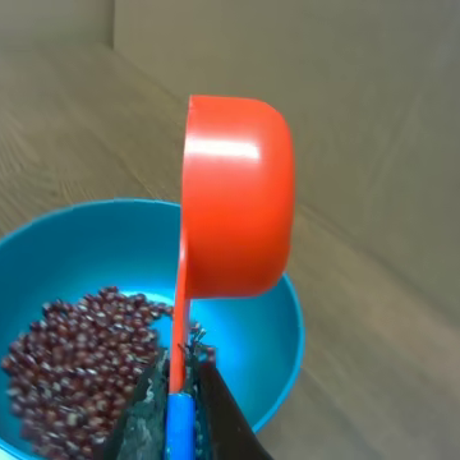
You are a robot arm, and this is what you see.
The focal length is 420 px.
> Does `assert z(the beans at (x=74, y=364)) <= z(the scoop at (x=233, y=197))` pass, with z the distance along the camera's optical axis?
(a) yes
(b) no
(b) no
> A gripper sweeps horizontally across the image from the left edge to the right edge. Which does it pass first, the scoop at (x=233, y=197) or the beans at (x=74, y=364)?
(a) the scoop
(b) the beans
(b) the beans
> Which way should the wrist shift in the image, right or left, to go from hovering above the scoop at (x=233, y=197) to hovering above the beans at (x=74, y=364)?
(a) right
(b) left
(b) left
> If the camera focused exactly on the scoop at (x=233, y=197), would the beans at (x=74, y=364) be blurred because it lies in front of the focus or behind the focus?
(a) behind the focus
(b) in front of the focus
(a) behind the focus
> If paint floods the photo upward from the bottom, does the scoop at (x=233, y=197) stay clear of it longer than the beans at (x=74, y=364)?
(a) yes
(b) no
(a) yes
